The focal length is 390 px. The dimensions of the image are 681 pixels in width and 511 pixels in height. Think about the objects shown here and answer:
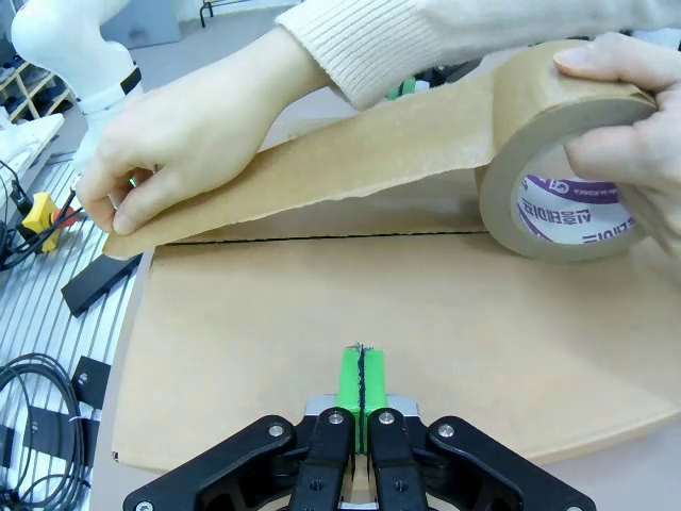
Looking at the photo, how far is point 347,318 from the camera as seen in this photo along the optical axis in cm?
16.9

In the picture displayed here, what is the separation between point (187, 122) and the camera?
0.169 metres

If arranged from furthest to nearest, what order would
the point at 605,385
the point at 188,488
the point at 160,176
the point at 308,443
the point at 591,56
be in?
the point at 160,176, the point at 605,385, the point at 591,56, the point at 308,443, the point at 188,488

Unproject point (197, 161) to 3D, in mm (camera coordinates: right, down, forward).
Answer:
(-72, -51, 179)

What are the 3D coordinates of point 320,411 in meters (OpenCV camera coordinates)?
(-0.006, 0.042, 0.104)

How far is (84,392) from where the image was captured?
0.392m

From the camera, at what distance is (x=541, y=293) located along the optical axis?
0.174 metres

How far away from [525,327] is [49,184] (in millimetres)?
903

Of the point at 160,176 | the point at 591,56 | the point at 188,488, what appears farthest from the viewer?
the point at 160,176

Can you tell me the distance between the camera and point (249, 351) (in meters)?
0.163

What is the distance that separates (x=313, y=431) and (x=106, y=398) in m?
0.252

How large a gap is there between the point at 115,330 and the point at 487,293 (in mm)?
483

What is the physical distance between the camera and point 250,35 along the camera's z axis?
2694 mm

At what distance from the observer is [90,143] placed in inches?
21.22

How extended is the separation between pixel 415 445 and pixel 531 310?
0.344ft

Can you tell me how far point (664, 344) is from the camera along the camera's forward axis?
0.159 m

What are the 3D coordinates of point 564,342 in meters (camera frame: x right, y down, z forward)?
(0.110, 0.039, 0.166)

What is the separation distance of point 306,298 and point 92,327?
1.478 ft

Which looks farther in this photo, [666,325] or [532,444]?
[666,325]

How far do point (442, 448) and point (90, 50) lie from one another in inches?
23.54

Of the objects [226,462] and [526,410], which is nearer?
[226,462]

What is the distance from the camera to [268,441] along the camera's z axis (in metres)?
0.088

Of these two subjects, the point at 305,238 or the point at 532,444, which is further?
the point at 305,238
